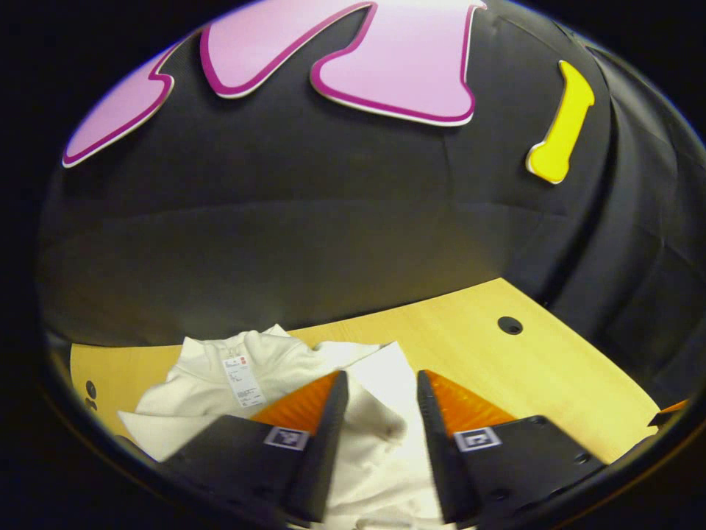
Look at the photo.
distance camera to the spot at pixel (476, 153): 19.4 centimeters
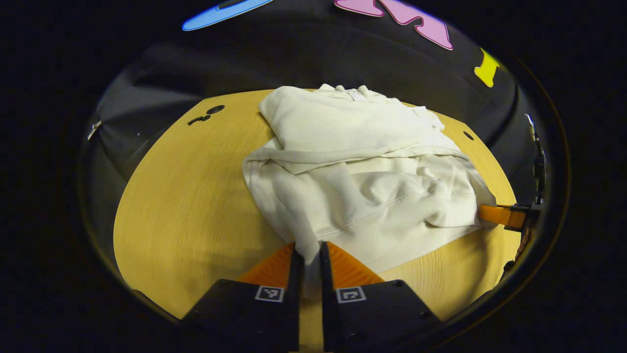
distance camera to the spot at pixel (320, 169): 19.1 centimeters
